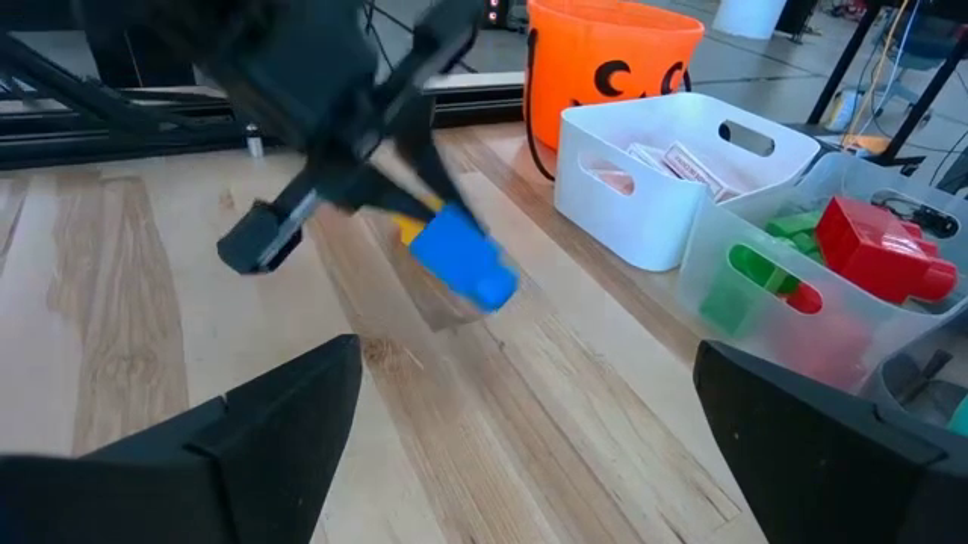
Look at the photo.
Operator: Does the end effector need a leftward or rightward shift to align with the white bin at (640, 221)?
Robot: Pretty sure it's right.
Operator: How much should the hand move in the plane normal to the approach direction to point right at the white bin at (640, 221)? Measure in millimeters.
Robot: Move the gripper 102 mm right and 34 mm down.
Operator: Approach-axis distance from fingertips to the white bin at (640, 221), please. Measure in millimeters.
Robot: Close to 253 mm.
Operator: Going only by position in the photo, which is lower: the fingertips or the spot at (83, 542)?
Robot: The spot at (83, 542) is lower in the photo.
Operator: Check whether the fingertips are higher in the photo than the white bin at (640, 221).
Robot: No.
